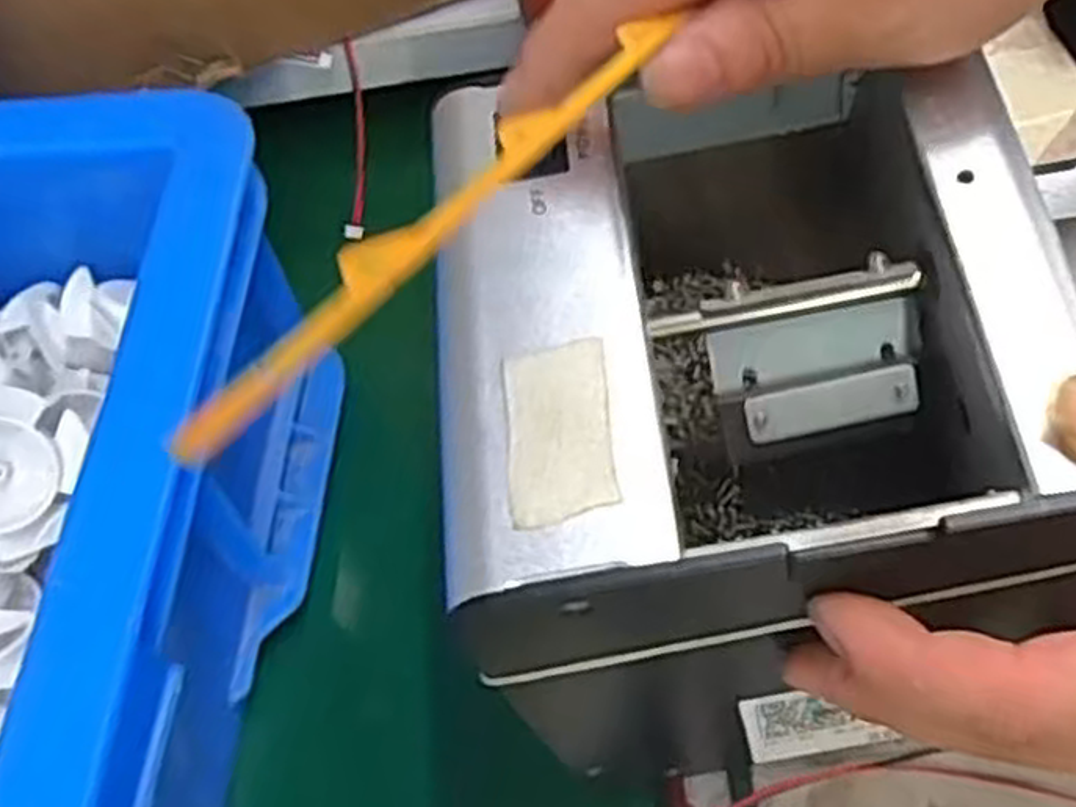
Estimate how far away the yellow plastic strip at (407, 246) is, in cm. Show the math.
Endpoints: (171, 451), (647, 19)
Actual size: about 9.9 cm
Size in the image = sqrt((647 - 171)^2 + (451 - 19)^2) = 643 px
Focal length: about 1110 px
Distance = focal length * actual size / size in the image = 1110 * 9.9 / 643 = 17.1 cm
